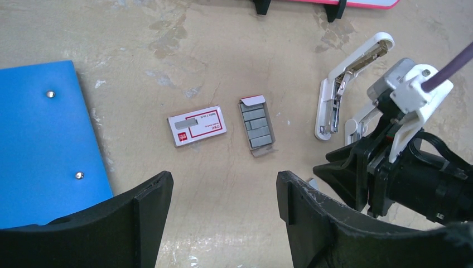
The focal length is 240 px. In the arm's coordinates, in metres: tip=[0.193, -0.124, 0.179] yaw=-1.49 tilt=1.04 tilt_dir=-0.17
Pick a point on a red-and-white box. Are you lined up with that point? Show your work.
Red-and-white box: pixel (197, 125)
Where the gripper would land if it went straight down: (181, 175)
Gap right in the picture: about 0.015 m
Gap up in the picture: about 0.063 m
Picture right, in the arm's axes = (cos(yaw), sin(yaw)) = (cos(-1.49), sin(-1.49)) = (0.081, -0.997)
Picture up, in the arm's axes = (-sin(yaw), cos(yaw)) = (0.997, 0.081)
Move = gap right * picture right + gap up * picture up = 0.015 * (0.081, -0.997) + 0.063 * (0.997, 0.081) = (0.064, -0.010) m
Target = tip + move = (0.193, -0.124) + (0.064, -0.010) = (0.257, -0.134) m
Distance to move = sqrt(0.064^2 + (-0.010)^2) = 0.065 m
Lined up (within 0.02 m)? 0.065 >= 0.02, so no
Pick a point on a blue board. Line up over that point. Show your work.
Blue board: pixel (49, 150)
Where the gripper would land if it went straight down: (181, 175)
Gap right in the picture: about -0.134 m
Gap up in the picture: about 0.025 m
Picture right, in the arm's axes = (cos(yaw), sin(yaw)) = (cos(-1.49), sin(-1.49)) = (0.081, -0.997)
Picture up, in the arm's axes = (-sin(yaw), cos(yaw)) = (0.997, 0.081)
Move = gap right * picture right + gap up * picture up = -0.134 * (0.081, -0.997) + 0.025 * (0.997, 0.081) = (0.014, 0.136) m
Target = tip + move = (0.193, -0.124) + (0.014, 0.136) = (0.207, 0.012) m
Distance to move = sqrt(0.014^2 + 0.136^2) = 0.137 m
Lined up to begin with (within 0.02 m)? 0.137 >= 0.02, so no
